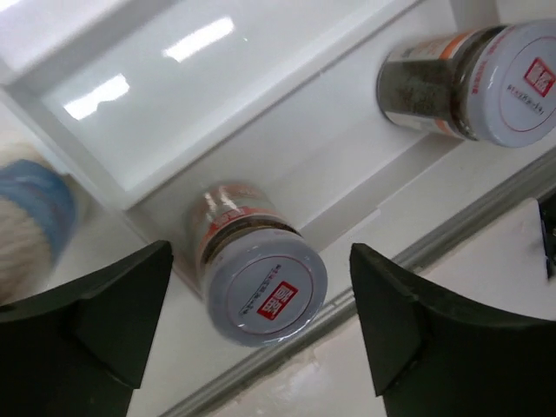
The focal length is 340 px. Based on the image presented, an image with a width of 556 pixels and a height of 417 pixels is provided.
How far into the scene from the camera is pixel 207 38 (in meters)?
0.202

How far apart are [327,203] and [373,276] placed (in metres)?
0.164

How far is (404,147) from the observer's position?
0.270 metres

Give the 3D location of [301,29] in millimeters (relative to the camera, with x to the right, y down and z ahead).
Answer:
(19, -116, 216)

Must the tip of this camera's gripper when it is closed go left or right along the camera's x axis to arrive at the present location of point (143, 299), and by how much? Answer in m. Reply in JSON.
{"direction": "left", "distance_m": 0.038}

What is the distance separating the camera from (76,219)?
190 millimetres

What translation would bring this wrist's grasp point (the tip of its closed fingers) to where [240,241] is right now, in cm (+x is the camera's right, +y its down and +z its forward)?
(-0.9, -0.3, 0.9)

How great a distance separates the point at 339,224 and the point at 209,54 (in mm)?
142

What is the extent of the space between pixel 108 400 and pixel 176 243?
155 mm

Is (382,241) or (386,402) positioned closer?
(386,402)

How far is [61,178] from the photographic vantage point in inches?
7.12

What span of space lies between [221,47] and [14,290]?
167mm

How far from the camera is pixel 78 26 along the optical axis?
7.14 inches

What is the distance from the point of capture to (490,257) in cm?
34.2

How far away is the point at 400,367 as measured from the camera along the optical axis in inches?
3.28

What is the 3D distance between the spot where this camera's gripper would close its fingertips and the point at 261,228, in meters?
0.020

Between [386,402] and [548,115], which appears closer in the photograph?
[386,402]

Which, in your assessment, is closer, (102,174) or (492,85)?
(492,85)

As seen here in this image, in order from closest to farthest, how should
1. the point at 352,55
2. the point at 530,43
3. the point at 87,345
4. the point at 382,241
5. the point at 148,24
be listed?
the point at 87,345 → the point at 530,43 → the point at 148,24 → the point at 352,55 → the point at 382,241

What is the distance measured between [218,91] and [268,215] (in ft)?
0.295

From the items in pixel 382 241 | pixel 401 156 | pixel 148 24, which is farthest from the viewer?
pixel 382 241

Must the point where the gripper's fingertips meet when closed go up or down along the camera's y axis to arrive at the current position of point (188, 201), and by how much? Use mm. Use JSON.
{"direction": "up", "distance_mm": 23}

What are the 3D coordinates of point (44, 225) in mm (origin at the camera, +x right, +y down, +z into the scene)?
(-95, 6, 142)

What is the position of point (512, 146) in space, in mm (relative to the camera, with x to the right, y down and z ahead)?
(126, -34, 177)

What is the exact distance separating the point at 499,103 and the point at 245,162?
0.490 ft

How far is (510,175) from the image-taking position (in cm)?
31.8

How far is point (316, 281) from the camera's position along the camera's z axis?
170mm
